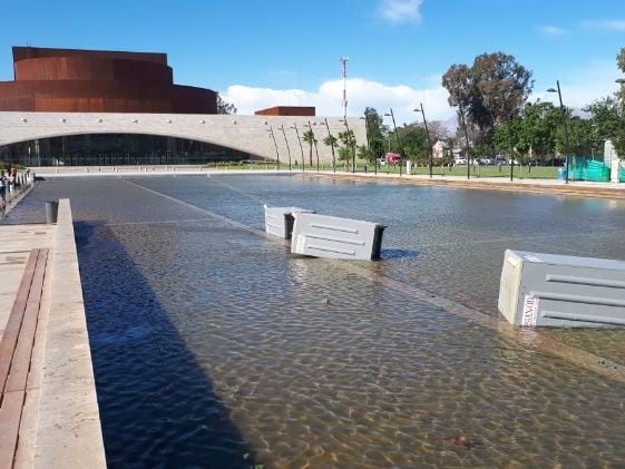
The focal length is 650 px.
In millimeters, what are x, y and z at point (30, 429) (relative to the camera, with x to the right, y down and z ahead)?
(-1816, 1258, 4252)

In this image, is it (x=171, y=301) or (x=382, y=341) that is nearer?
(x=382, y=341)

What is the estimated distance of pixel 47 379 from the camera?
4.51 metres

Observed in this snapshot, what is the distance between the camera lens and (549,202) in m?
25.3

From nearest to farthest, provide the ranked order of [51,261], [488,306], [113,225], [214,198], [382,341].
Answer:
[382,341] → [488,306] → [51,261] → [113,225] → [214,198]

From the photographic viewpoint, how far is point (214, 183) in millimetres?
47052

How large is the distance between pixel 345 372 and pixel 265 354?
2.86 ft

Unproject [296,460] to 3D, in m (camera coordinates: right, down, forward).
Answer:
(-0.10, 1.42, 4.07)

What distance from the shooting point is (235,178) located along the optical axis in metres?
55.7

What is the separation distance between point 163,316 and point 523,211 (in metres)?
16.2

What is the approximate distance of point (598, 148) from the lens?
2386 inches

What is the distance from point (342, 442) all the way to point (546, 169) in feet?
229

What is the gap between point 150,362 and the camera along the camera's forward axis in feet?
19.4

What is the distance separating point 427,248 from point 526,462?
8964 millimetres

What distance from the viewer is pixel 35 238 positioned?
1411cm

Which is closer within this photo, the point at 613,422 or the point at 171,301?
the point at 613,422

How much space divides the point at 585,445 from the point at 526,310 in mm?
2703

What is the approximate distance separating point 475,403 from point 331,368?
4.39 ft

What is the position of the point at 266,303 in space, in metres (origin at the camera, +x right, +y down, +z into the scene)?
(-0.57, 0.86, 8.07)

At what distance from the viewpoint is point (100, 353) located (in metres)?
6.21

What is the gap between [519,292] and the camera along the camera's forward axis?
6769 millimetres

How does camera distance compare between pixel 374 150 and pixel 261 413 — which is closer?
pixel 261 413

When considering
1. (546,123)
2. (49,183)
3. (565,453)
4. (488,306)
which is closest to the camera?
(565,453)
